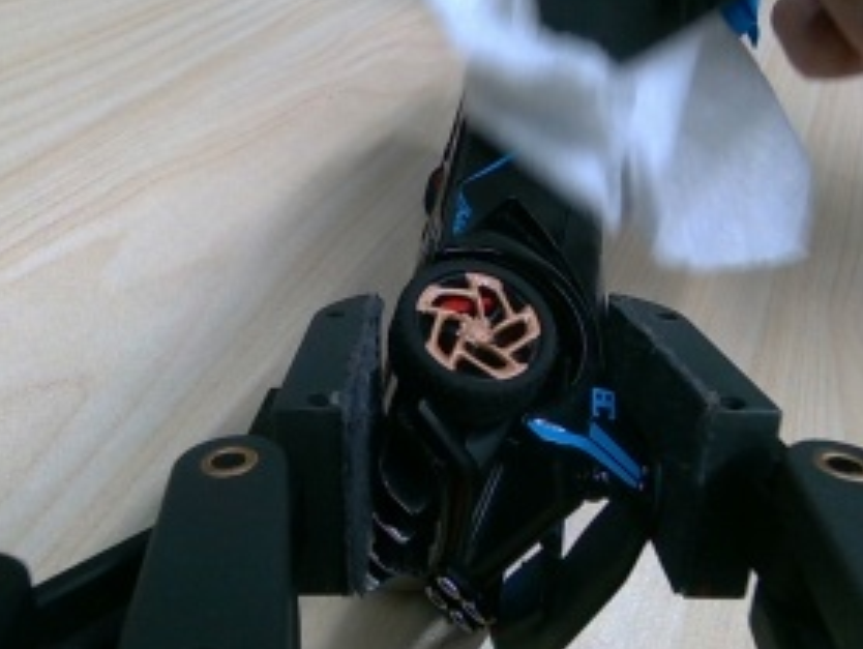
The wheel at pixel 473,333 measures 2.0 cm across.
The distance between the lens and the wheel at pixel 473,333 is 8.5 cm.
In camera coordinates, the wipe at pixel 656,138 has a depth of 10.8 cm.
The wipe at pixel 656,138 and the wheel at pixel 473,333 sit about 4.9 cm from each other.
